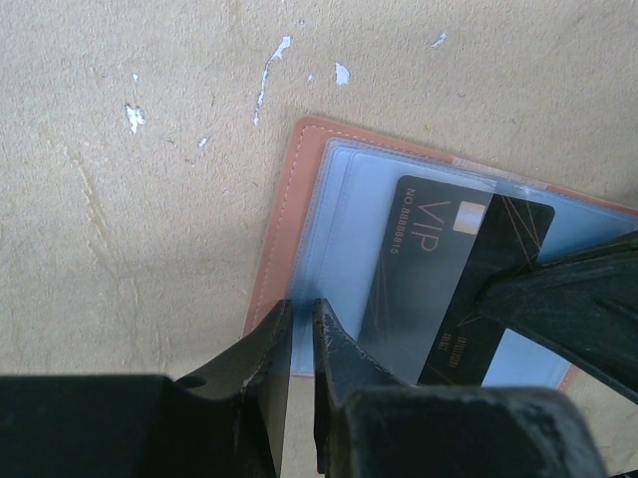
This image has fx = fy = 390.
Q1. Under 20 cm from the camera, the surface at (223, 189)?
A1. yes

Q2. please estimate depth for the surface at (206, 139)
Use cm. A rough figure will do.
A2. 13 cm

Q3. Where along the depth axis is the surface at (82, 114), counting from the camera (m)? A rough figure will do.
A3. 0.12 m

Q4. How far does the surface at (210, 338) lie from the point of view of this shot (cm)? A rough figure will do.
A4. 16 cm

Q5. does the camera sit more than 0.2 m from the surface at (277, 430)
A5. no

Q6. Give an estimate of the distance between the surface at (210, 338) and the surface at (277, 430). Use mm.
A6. 71 mm

